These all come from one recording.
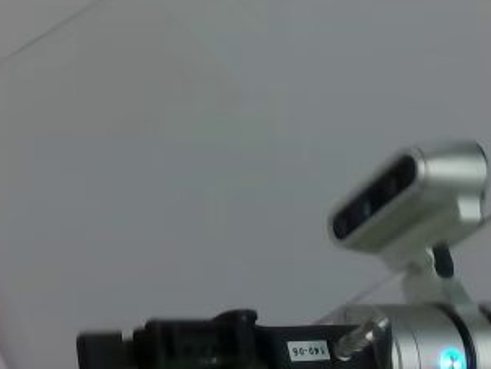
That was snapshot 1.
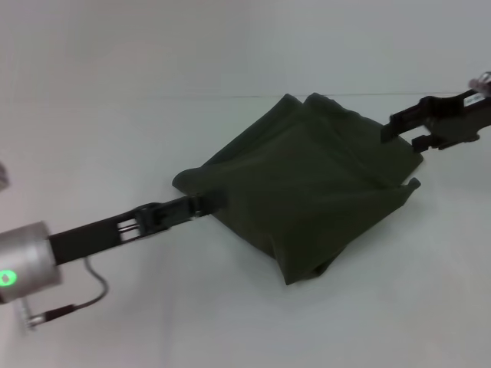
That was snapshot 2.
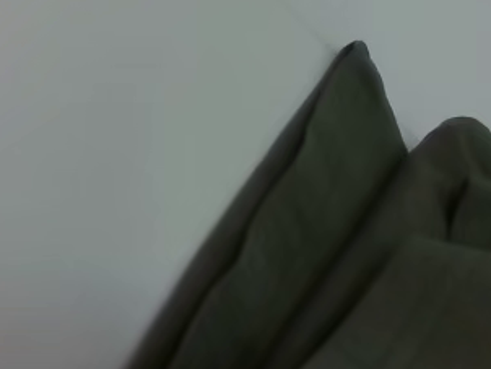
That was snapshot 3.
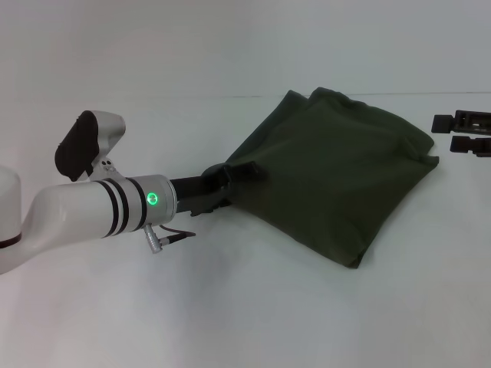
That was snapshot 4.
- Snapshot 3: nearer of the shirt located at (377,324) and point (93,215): point (93,215)
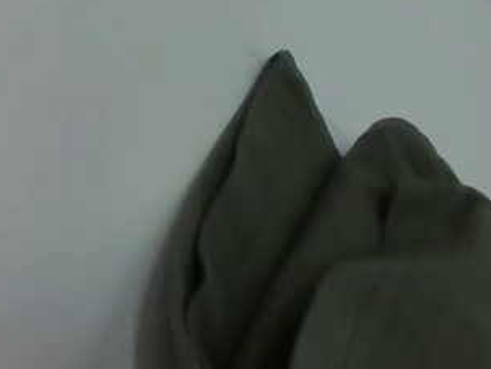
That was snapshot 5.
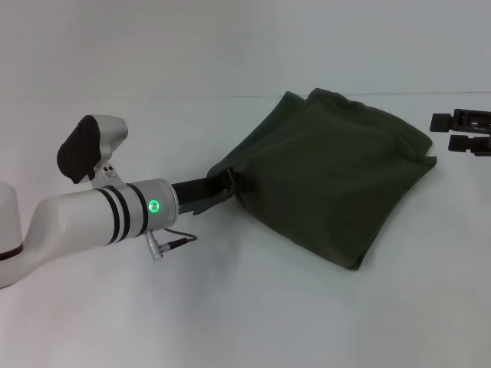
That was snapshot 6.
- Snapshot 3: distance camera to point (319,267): 292 millimetres
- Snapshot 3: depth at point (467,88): 518 millimetres
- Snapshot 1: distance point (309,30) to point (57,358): 390 millimetres
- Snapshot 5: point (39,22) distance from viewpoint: 253 millimetres
